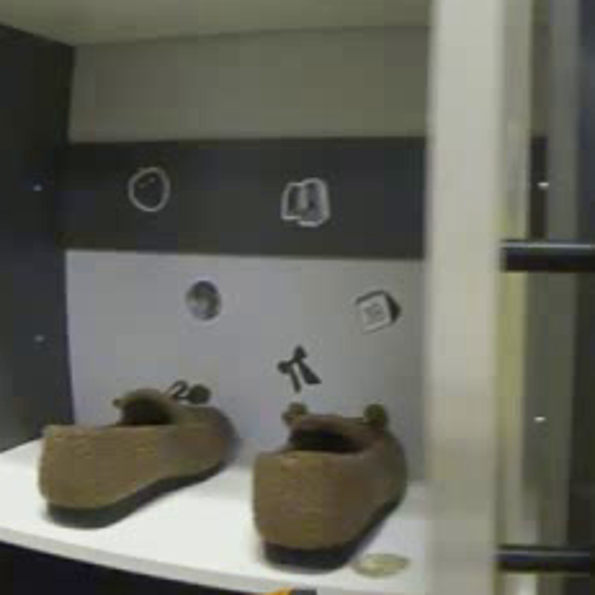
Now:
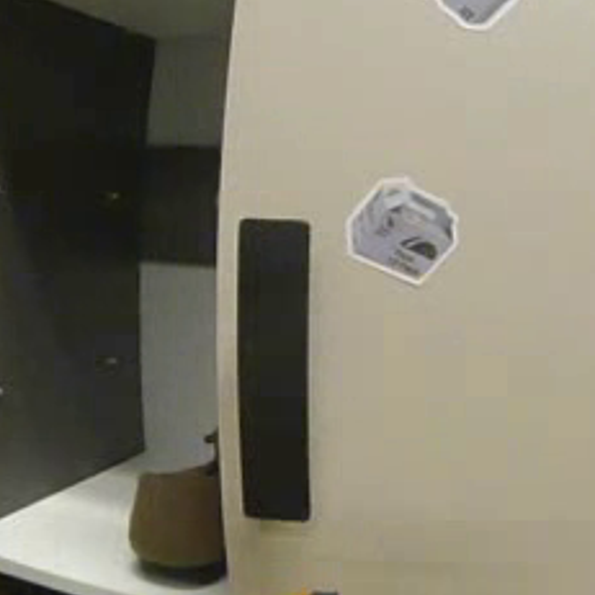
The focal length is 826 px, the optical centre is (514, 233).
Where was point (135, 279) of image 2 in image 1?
[60, 264]
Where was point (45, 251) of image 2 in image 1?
out of view
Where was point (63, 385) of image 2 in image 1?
out of view
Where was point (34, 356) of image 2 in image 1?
out of view
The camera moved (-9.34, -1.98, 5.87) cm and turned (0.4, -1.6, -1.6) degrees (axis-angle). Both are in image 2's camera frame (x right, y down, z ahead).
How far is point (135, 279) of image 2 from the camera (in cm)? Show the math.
In image 1: (60, 264)
Lens distortion: too large to triangulate
Depth by eye ≈ 70.5 cm
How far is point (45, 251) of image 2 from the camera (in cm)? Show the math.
In image 1: out of view, so can't triangulate
Depth by eye ≈ 56.7 cm
